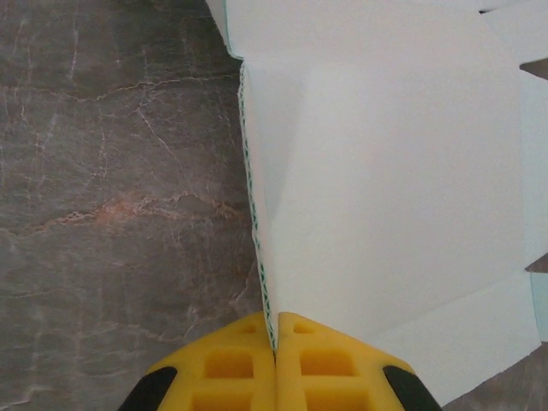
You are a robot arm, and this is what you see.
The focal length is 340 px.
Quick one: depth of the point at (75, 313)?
About 13.1 cm

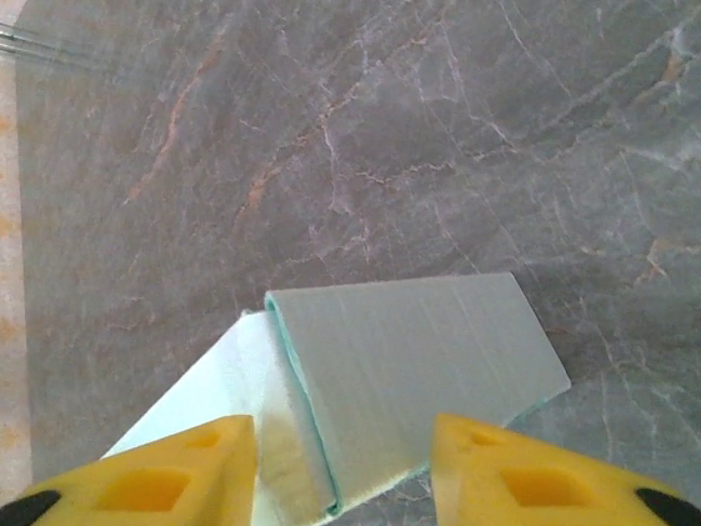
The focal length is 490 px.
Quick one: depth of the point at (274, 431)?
About 9.2 cm

